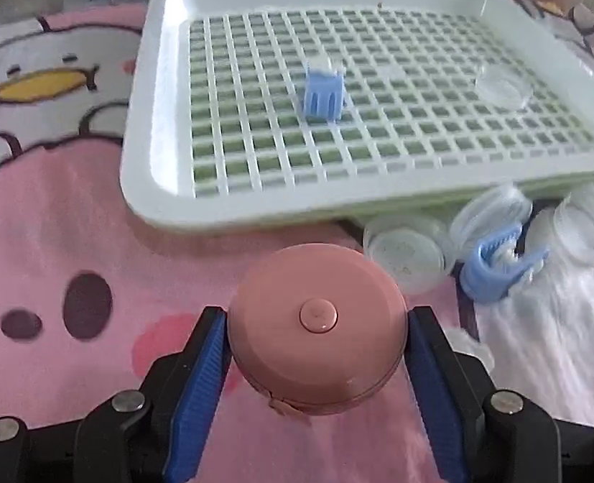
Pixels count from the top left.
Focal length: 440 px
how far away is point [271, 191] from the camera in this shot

17.1 centimeters

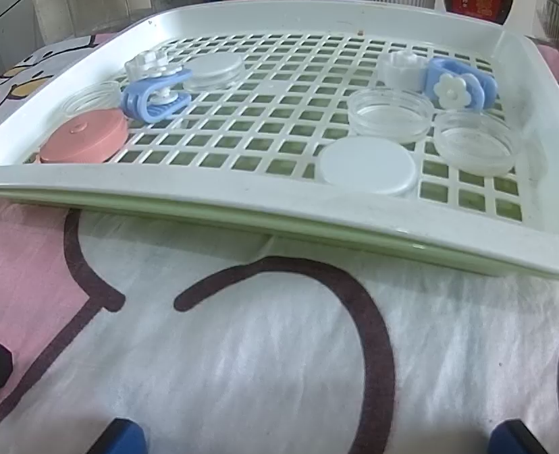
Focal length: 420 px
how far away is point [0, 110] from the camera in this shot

29.4 centimeters

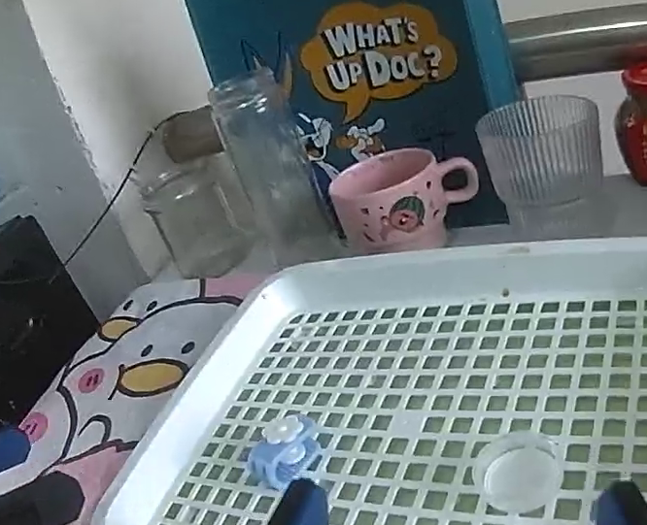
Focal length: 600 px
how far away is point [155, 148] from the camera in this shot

69.5 centimeters

